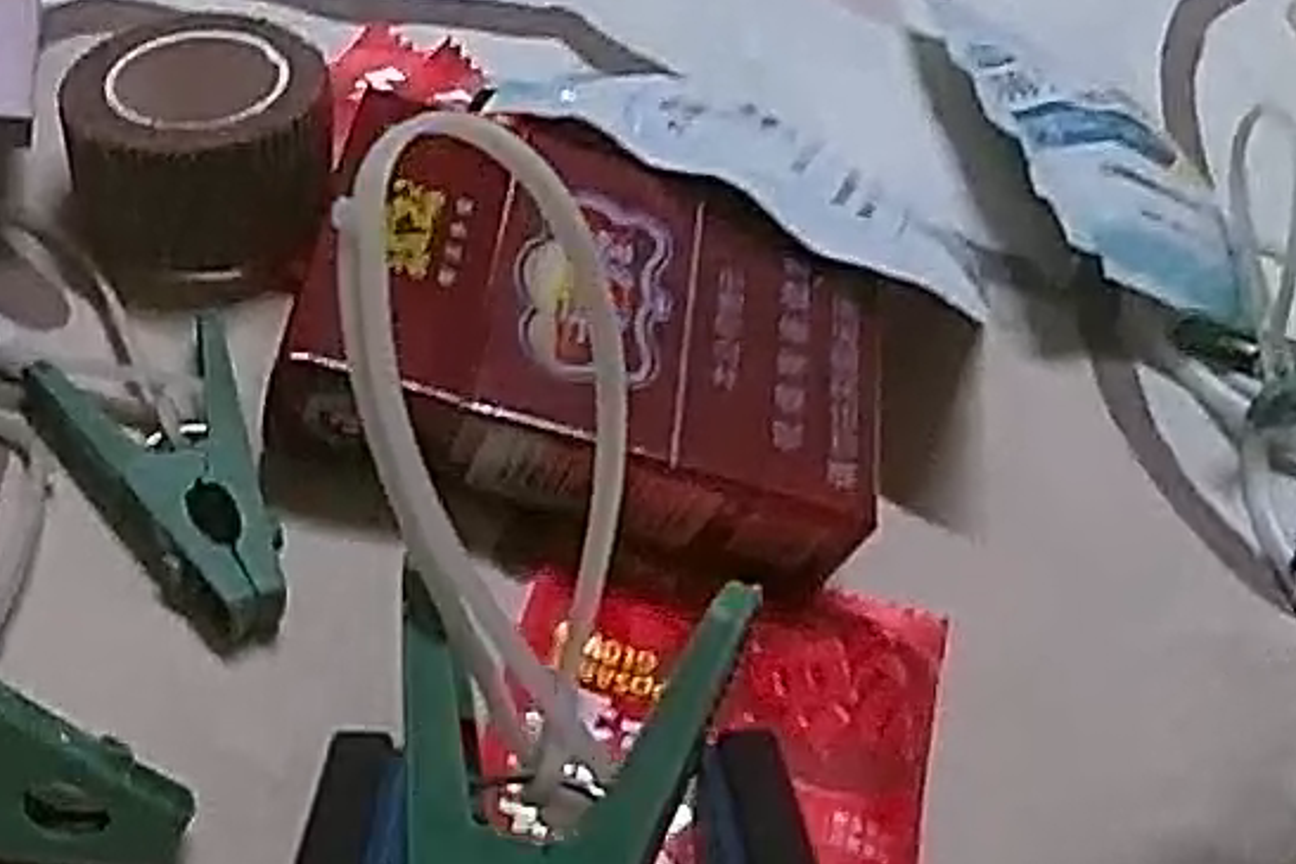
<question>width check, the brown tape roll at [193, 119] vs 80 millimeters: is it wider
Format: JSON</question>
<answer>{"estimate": false}</answer>
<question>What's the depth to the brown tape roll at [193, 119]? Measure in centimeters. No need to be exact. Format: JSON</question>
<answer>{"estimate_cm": 21}</answer>
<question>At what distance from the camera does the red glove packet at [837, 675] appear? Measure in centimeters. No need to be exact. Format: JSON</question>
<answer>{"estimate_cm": 21}</answer>
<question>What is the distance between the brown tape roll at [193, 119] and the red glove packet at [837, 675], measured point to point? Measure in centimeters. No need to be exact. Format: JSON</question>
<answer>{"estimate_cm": 13}</answer>
